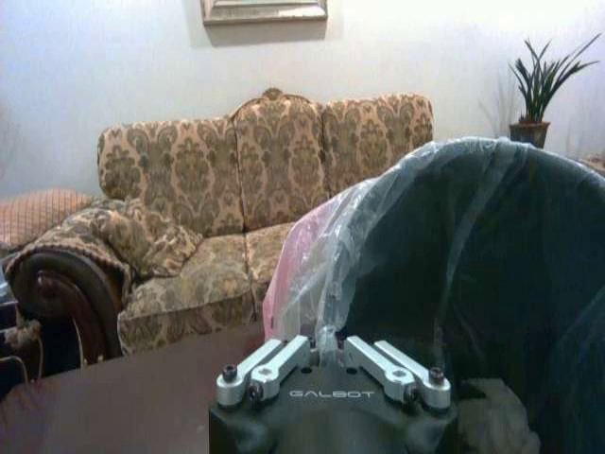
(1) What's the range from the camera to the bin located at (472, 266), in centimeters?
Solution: Around 30.6 cm.
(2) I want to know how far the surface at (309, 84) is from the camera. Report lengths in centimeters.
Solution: 210.7 cm.
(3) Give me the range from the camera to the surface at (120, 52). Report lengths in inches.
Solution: Close to 71.4 in.
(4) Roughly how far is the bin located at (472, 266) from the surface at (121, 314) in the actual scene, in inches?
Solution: 50.9 in or so.
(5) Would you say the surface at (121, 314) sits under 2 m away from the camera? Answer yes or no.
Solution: yes
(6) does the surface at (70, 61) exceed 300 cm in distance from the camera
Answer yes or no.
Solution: no
